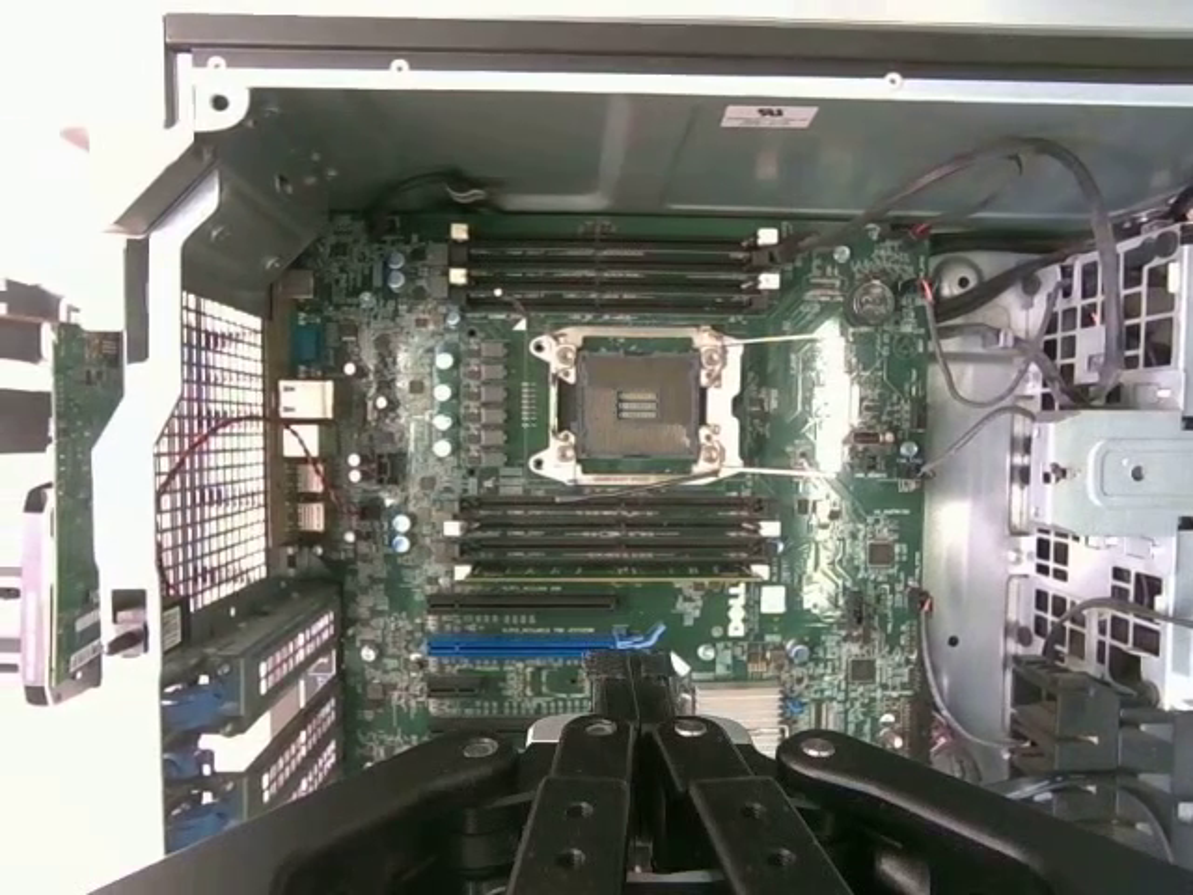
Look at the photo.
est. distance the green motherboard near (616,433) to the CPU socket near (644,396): 0.022 metres
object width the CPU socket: 0.085 metres
